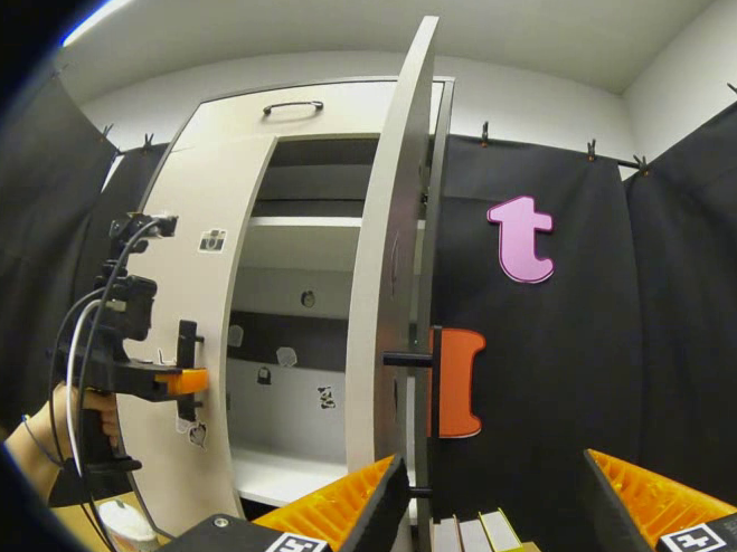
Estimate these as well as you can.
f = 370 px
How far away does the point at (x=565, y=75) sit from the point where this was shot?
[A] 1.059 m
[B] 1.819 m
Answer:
[B]
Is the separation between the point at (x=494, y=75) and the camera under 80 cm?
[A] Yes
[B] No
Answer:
[B]
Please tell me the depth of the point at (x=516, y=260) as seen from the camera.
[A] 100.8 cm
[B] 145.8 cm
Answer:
[A]
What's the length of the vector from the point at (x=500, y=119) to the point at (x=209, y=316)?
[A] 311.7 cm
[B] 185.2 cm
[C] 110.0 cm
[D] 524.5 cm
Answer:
[B]
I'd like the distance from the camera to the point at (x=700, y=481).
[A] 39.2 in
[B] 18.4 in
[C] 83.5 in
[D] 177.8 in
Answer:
[B]
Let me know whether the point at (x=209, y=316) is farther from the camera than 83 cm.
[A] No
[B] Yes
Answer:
[A]
